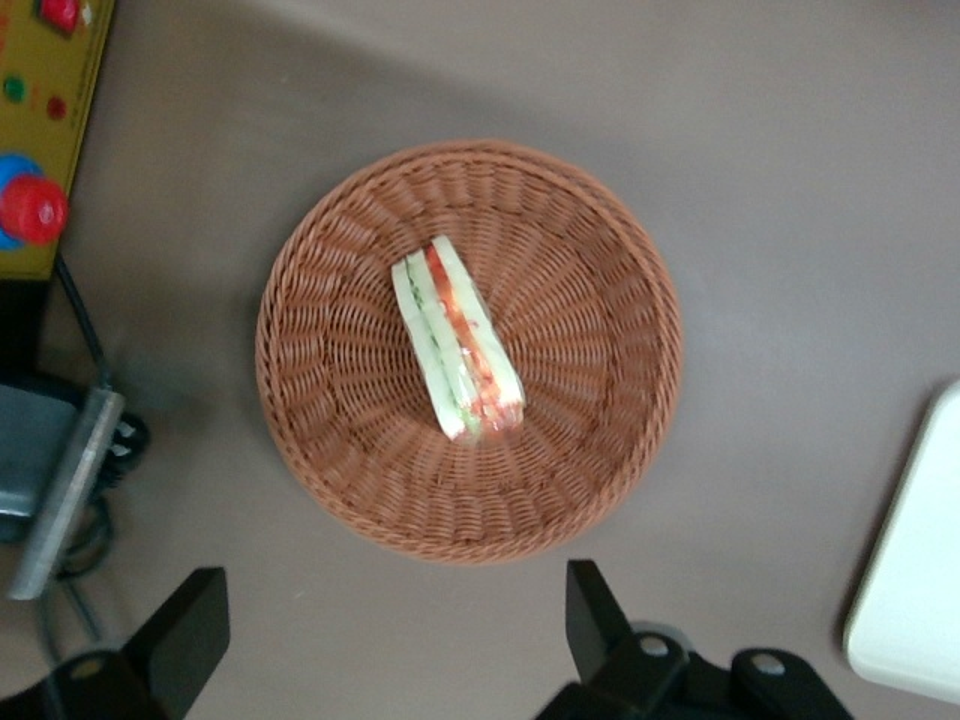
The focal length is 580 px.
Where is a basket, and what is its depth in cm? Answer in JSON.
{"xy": [572, 278], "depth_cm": 44.0}
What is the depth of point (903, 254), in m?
0.465
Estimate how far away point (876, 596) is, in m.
0.499
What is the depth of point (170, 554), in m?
0.461
